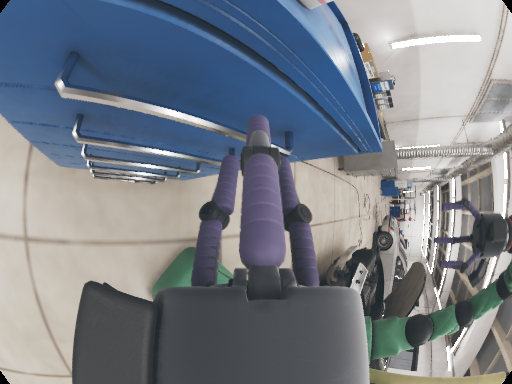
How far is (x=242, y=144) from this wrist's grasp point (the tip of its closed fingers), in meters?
0.218

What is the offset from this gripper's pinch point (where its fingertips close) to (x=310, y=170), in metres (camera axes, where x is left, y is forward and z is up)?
(-0.647, 2.033, 0.233)

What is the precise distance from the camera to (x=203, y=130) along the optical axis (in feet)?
0.879

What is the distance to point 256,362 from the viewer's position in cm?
2.6

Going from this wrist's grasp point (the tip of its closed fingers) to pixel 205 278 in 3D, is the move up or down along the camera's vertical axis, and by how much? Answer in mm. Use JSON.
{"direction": "down", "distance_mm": 65}

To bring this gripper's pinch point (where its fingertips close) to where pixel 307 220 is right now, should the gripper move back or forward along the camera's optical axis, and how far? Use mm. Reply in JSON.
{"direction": "back", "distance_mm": 21}

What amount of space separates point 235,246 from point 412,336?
3.908ft

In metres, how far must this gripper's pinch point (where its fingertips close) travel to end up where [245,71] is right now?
0.079

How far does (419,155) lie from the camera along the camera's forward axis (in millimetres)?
2612

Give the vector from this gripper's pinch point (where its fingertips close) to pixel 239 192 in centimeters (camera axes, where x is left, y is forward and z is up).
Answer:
(12.0, 123.2, -2.6)

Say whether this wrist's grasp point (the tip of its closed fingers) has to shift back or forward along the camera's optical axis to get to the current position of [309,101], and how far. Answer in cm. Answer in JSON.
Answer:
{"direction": "forward", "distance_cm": 5.8}

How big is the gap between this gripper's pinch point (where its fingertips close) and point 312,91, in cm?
10.2

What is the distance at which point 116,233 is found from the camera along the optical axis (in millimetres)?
752

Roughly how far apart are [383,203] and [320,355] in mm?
11094

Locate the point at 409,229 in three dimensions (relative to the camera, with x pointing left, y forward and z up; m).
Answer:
(-17.613, 16.253, -4.303)

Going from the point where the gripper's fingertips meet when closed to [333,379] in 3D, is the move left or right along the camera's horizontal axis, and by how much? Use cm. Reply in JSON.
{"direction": "right", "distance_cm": 1.7}

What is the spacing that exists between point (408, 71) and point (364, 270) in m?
2.539

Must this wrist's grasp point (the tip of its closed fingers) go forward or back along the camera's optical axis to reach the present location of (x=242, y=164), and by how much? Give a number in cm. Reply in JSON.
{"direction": "back", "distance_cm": 5.4}

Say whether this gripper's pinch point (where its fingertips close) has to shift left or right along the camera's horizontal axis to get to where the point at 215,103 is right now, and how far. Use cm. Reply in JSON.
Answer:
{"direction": "left", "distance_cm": 4.5}

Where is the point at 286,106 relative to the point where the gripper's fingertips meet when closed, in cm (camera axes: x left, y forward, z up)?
(-3.3, 6.4, 7.3)
